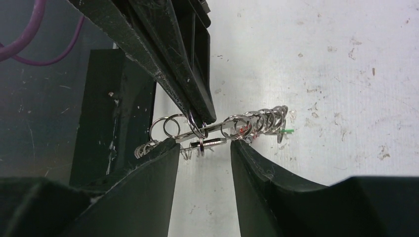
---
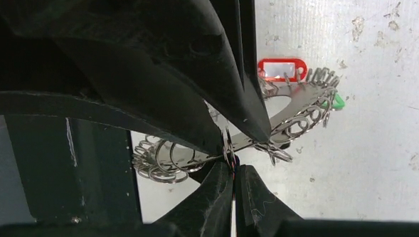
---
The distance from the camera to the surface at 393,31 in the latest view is 26.9 centimeters.
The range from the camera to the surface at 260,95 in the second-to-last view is 34.3 centimeters.
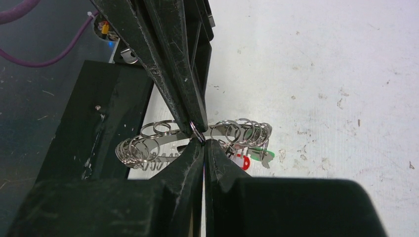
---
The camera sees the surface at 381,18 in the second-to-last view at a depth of 26.7 centimeters.
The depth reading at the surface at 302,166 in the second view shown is 32.0 centimeters.
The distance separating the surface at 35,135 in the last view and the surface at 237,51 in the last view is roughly 37.1 centimeters.
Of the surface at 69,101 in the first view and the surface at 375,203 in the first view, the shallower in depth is the surface at 375,203 in the first view.
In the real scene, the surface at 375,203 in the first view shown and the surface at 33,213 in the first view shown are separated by 5.1 centimeters, point to point.
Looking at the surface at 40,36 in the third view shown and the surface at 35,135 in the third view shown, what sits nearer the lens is the surface at 35,135 in the third view shown.
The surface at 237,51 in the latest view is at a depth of 39.3 centimeters.
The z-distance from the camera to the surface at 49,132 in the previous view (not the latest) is 35.1 centimeters.
